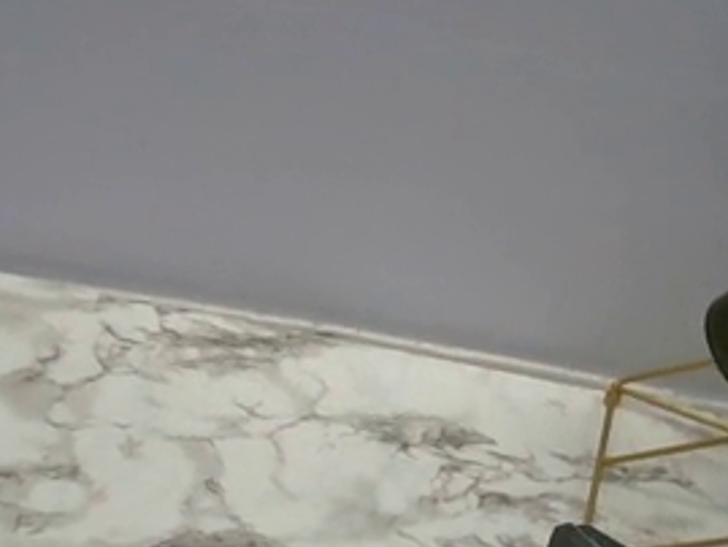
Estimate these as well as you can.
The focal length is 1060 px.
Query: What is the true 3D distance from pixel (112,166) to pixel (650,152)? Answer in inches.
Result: roughly 14 in
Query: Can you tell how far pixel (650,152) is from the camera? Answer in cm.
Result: Looks like 70 cm.
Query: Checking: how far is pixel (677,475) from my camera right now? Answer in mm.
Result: 752 mm or so.
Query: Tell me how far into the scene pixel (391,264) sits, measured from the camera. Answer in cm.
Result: I'd estimate 77 cm.
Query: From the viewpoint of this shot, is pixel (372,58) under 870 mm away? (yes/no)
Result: yes
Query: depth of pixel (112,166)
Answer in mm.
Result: 726 mm or so.
